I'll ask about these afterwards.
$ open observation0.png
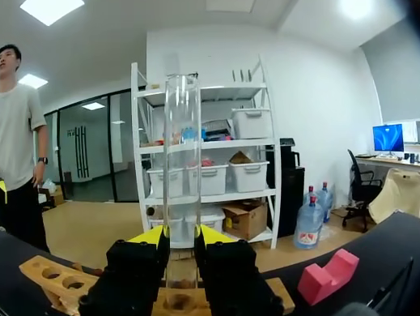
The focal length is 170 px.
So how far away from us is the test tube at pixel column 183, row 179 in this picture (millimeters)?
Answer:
approx. 99 mm
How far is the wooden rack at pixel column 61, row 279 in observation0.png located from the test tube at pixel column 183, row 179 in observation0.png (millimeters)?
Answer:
approx. 140 mm
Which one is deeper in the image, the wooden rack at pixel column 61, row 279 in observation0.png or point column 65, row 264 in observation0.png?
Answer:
point column 65, row 264 in observation0.png
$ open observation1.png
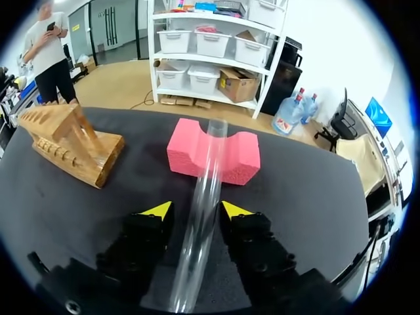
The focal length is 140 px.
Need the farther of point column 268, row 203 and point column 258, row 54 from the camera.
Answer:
point column 258, row 54
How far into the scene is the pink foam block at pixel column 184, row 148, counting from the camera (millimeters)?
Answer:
approx. 115 mm
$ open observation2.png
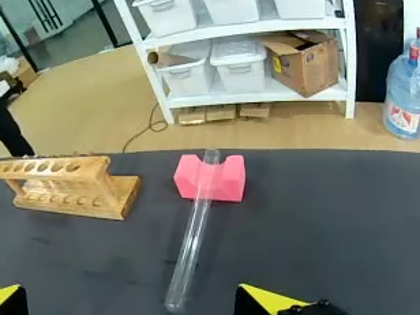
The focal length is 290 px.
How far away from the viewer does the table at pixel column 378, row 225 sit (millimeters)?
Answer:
approx. 289 mm
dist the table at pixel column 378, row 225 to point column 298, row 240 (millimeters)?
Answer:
approx. 102 mm
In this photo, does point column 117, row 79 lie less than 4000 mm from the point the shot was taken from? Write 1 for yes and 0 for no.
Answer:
1
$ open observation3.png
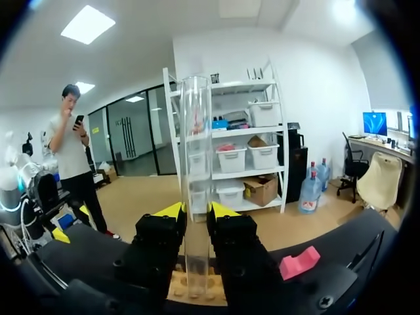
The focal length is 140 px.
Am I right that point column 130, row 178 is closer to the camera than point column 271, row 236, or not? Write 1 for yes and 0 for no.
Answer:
0
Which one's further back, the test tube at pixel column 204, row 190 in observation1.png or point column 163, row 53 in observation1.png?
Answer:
point column 163, row 53 in observation1.png
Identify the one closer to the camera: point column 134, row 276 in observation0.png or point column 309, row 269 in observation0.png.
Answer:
point column 134, row 276 in observation0.png
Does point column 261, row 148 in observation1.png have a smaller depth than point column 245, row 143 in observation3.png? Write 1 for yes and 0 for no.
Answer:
1
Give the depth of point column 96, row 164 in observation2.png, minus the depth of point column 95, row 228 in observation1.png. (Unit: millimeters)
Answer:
228 mm
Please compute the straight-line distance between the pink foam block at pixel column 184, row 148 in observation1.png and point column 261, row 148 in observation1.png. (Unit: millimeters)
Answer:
approx. 114 mm
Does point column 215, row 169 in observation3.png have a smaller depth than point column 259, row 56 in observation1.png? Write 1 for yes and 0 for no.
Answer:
0
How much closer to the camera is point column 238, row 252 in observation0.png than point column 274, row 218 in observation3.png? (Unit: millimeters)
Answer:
1190 mm
